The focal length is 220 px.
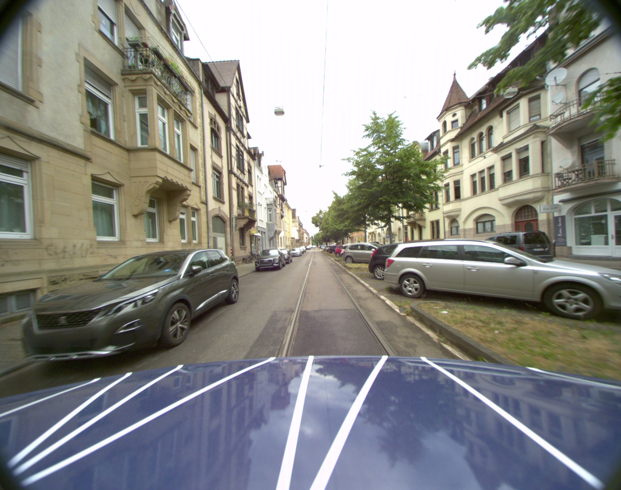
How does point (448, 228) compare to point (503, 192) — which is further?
point (448, 228)

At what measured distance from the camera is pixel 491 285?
4458mm

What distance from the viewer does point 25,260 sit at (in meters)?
5.19

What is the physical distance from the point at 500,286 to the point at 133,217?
11.3 metres

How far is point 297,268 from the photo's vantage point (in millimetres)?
16140

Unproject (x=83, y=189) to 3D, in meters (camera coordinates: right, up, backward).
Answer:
(-6.87, 1.73, -6.56)

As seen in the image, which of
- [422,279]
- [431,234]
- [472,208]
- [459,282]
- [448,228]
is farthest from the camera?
[431,234]

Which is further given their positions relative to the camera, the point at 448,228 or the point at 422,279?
the point at 448,228

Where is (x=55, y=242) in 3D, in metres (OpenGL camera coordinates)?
(-6.83, 0.12, -5.81)

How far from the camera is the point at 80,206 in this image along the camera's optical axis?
649 cm

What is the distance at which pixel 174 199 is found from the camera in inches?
399

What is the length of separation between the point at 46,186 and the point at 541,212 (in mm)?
22121

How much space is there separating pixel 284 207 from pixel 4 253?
150 ft

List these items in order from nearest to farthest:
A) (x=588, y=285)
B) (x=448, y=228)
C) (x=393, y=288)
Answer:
(x=588, y=285)
(x=393, y=288)
(x=448, y=228)

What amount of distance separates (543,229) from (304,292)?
16.9 metres

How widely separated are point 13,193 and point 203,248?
806cm

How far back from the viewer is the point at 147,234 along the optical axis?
32.2ft

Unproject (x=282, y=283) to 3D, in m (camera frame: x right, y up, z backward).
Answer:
(-1.35, -1.66, -9.99)

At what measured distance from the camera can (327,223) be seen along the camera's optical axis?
4115cm

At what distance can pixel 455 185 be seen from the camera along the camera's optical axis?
22.5 m

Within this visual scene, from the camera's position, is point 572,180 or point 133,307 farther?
point 572,180

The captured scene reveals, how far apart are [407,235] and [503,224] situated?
1899cm

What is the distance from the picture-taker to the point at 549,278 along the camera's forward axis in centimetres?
393
